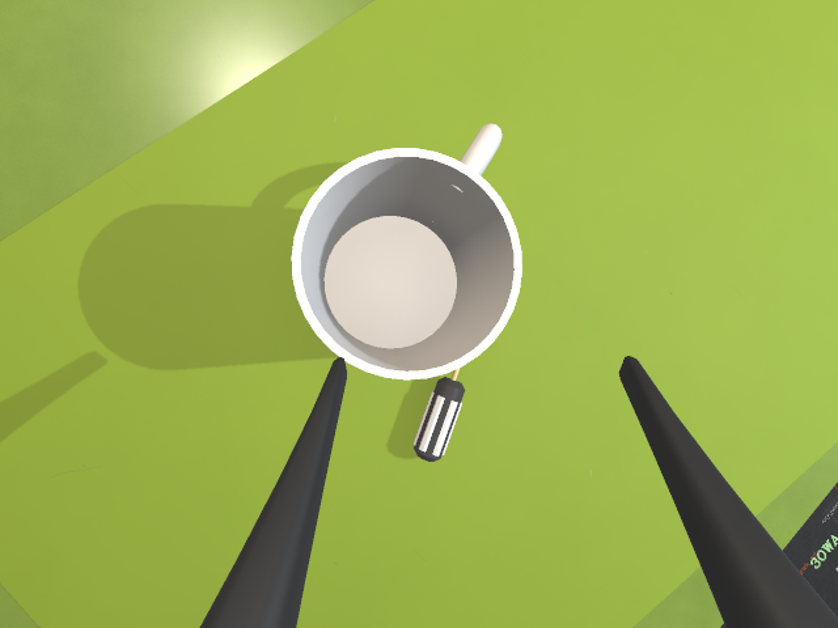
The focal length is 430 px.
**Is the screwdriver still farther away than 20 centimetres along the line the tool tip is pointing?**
no

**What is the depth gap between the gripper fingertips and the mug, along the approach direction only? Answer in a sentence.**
It's 13.5 centimetres.

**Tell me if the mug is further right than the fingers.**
no

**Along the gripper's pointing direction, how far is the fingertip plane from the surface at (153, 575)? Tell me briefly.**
Roughly 1.2 centimetres ahead of the tips.

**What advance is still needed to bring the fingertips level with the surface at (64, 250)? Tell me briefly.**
11.7 centimetres from the fingertips.

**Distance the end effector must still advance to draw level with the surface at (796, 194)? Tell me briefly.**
Estimated 20.2 centimetres.

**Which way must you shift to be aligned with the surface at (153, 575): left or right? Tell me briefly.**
Left for the surface at (153, 575).

